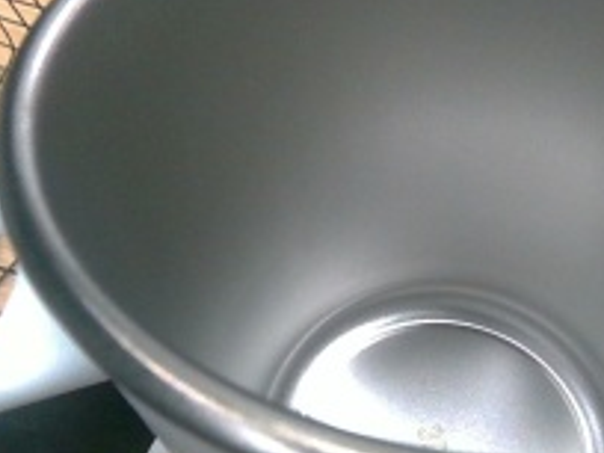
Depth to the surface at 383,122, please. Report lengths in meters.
Roughly 0.104 metres from the viewpoint.
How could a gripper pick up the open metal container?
Pinch its wall at the rim.
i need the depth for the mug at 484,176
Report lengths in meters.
Roughly 0.106 metres.
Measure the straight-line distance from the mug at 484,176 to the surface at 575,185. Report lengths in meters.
Around 0.015 metres, point to point.
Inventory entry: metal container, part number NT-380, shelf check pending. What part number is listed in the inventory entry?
The part number listed is NT-380.
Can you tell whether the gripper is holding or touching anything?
No, the photo doesn't clearly show the gripper gripping or touching anything.
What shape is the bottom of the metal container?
The bottom of the container is round.
